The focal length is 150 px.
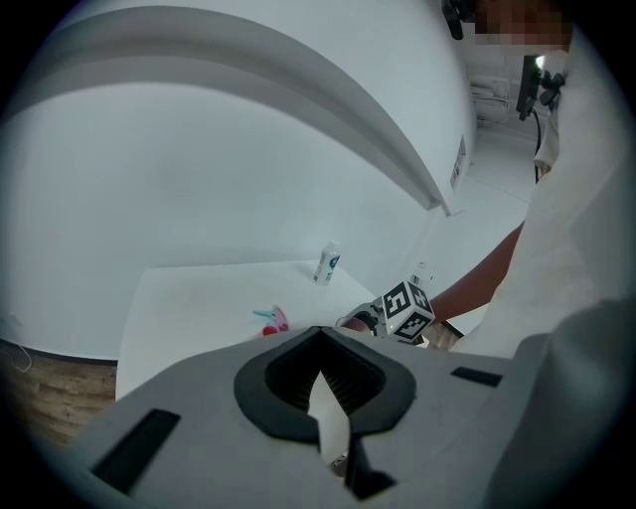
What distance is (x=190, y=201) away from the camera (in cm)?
37.5

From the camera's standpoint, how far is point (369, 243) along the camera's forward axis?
1.042m

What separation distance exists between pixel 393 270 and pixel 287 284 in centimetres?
145.4

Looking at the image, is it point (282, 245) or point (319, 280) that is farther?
point (282, 245)

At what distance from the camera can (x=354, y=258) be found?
1028 mm

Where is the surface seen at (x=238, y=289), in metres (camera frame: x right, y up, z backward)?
(-0.243, -0.106, -0.419)

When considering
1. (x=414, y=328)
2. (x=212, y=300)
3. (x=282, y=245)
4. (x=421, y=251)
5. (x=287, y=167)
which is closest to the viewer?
(x=414, y=328)

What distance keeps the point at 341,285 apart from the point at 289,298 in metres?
0.247

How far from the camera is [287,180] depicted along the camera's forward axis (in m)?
0.529

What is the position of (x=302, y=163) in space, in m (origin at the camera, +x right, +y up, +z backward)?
(-0.063, 0.356, -0.528)

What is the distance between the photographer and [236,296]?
0.392 meters

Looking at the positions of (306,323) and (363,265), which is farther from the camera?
(363,265)

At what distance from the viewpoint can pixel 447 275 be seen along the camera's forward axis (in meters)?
1.725

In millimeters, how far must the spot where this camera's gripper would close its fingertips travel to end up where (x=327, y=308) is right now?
382

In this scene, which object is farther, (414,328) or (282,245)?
(282,245)

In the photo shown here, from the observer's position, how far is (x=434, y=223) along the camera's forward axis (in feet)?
4.913

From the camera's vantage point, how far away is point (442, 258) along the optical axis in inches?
69.01

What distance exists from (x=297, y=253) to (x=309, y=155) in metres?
0.434

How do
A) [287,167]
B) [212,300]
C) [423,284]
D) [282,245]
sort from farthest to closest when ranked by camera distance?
[423,284] → [282,245] → [287,167] → [212,300]

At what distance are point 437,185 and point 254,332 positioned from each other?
4.902 feet

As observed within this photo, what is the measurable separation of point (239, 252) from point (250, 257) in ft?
0.180

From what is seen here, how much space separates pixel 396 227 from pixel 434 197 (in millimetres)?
719

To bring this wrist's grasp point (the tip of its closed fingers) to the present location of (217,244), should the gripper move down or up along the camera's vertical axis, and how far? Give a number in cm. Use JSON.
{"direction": "up", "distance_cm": 9.3}

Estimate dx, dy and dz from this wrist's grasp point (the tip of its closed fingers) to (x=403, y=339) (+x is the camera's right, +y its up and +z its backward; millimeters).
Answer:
(139, -93, -109)

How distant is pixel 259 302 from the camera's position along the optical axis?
1.333 ft

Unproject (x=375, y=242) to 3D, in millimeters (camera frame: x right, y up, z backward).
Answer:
(422, 97, -1082)

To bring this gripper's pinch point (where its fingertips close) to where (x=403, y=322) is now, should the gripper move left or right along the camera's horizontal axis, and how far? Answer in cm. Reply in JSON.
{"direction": "right", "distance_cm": 12.4}
